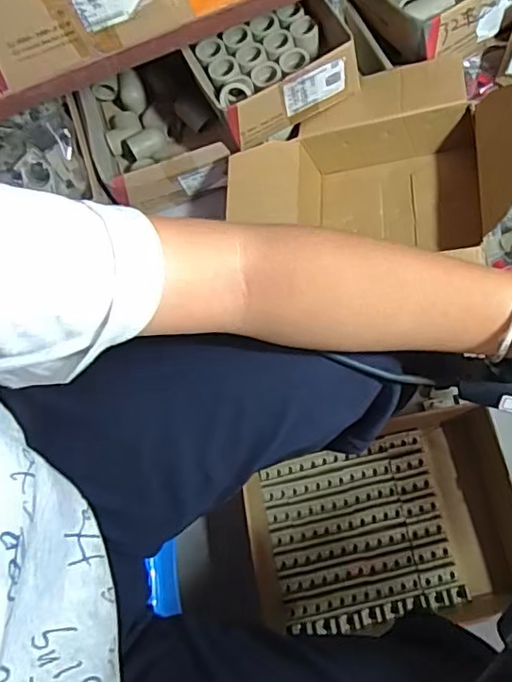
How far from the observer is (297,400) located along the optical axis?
1.278 feet

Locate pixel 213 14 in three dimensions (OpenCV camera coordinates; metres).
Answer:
(-0.043, -0.359, 0.622)

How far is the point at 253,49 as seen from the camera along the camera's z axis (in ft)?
2.639

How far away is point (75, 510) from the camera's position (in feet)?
1.258

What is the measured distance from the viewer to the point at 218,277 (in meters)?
0.312

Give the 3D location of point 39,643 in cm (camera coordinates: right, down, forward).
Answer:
(-10.8, 15.4, 32.9)

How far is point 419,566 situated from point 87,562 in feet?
1.548

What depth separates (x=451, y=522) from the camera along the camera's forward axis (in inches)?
28.71

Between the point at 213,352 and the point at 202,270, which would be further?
the point at 213,352

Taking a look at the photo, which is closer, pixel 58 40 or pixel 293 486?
pixel 58 40

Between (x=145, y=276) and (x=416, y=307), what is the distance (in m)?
0.141

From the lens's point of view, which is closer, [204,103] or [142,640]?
[142,640]

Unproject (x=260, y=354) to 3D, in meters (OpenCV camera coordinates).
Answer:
(0.005, 0.007, 0.382)

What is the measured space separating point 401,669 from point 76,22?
0.613m

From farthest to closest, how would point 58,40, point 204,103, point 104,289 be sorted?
point 204,103 → point 58,40 → point 104,289

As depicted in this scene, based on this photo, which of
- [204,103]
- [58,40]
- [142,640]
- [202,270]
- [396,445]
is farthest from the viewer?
[204,103]

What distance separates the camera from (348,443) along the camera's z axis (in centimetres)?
46.2

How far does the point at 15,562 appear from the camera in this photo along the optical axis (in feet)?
0.923

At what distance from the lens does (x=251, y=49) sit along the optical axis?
805mm

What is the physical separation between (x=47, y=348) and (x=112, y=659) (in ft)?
0.596

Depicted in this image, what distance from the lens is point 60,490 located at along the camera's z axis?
1.196 ft

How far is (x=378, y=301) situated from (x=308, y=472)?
0.494 m

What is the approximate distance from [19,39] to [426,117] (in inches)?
19.20
